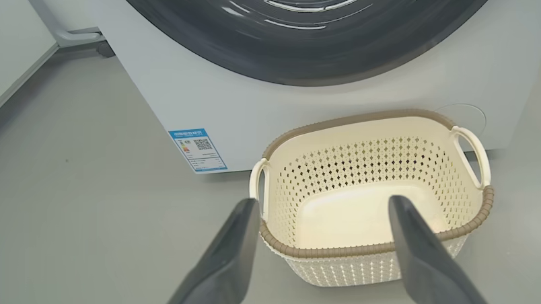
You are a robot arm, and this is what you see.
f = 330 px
Depth to the spot at 85,295, please. I need it in centimeters. Number only.
=> 55.4
What's the camera depth reading for the spot at 232,5? I need it in centimeters. Number only.
=> 39.9
How far is the spot at 503,181 from me, looking through this camera? I need it in centimeters. Number only.
=> 49.9
